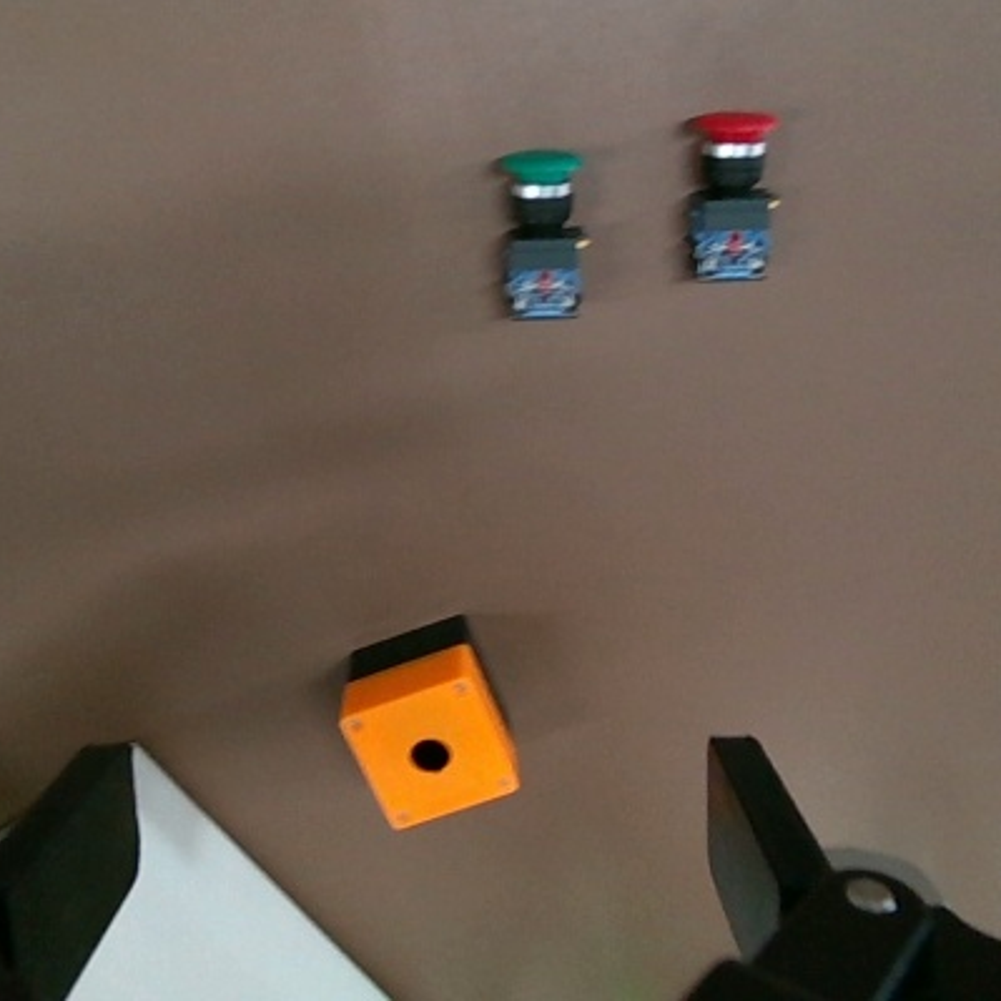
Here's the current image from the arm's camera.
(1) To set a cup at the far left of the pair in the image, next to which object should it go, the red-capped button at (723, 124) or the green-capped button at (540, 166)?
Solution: The green-capped button
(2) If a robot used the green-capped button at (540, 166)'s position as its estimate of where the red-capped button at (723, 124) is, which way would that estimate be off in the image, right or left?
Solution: Left
